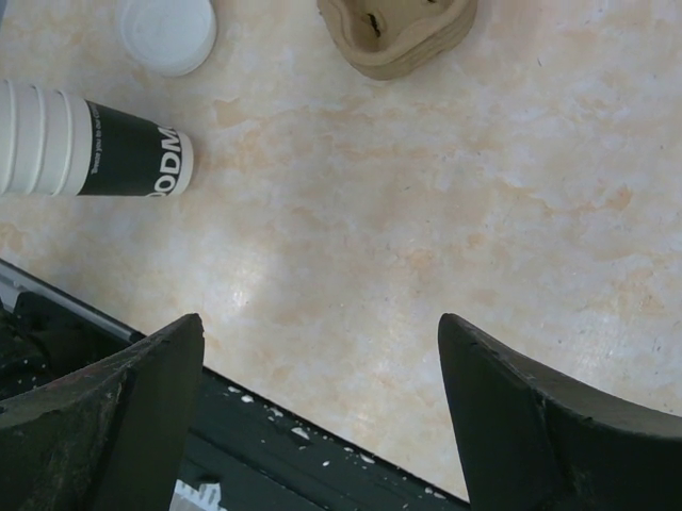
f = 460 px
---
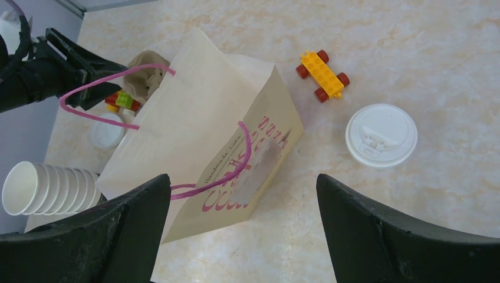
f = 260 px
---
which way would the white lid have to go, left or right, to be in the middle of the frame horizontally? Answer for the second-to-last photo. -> right
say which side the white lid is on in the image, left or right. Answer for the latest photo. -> right
